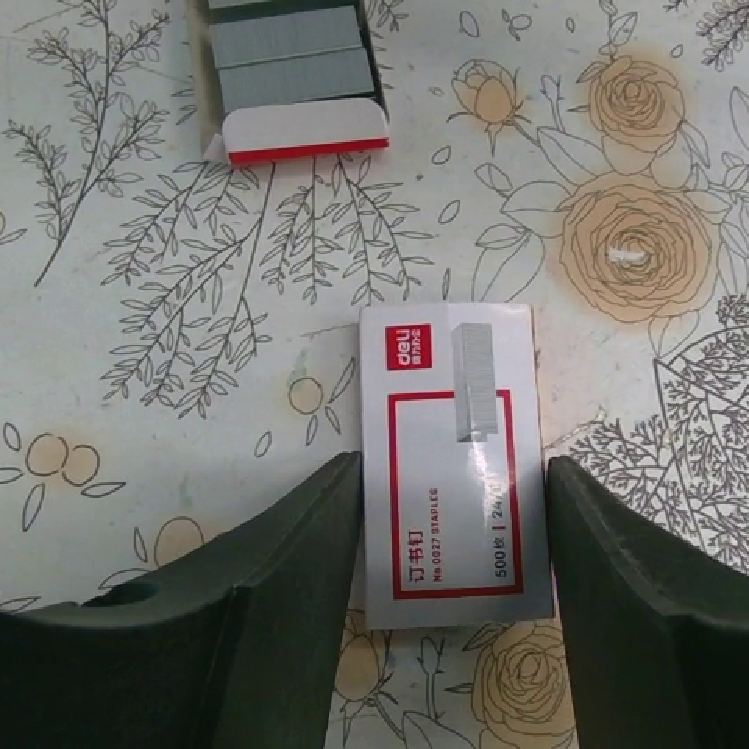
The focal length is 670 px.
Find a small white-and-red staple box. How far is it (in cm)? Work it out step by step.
Position in the image: (448, 468)
Edges: (443, 301), (460, 626)
Size in pixels = √((460 − 443)² + (626 − 301)²) = 325 px
Physical size ≈ 6.9 cm
Depth = focal length × physical size / size in pixels = 670 × 6.9 / 325 = 14.2 cm
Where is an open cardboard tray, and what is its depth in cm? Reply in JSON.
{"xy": [289, 138], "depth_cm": 15.6}
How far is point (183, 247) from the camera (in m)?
0.160
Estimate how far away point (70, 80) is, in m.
0.167
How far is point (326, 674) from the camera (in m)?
0.111
